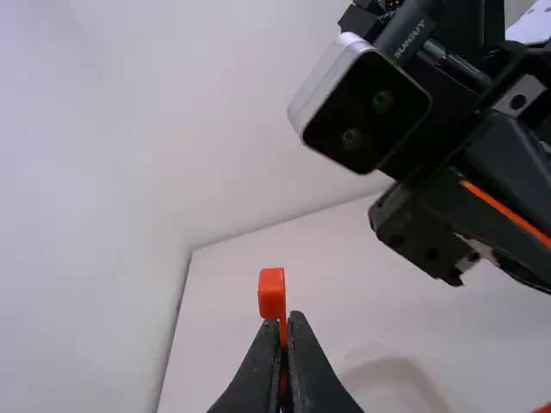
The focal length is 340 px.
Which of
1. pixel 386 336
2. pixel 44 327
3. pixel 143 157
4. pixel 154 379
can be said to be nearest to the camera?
pixel 44 327

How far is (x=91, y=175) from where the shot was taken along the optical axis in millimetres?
615

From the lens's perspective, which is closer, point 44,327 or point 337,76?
point 337,76

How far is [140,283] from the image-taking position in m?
0.66

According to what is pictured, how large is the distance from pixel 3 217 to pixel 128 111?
504mm

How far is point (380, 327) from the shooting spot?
559mm

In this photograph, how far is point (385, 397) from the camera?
0.45 m

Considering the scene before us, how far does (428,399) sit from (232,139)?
710 mm

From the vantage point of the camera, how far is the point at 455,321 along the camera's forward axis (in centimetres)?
52.7

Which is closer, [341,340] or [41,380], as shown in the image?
[41,380]

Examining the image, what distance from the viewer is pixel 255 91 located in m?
0.85

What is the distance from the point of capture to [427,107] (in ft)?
0.41

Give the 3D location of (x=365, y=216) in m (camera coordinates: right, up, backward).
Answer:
(0.219, -0.018, -0.895)

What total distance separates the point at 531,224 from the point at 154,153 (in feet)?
2.94

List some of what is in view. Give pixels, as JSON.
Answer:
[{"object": "black cable plug", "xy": [411, 40]}, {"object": "cable tie", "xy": [271, 292]}]

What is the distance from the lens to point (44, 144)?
516 mm

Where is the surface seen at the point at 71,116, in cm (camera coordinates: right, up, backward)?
(-39.0, 17.2, -61.5)

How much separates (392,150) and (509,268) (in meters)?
0.07
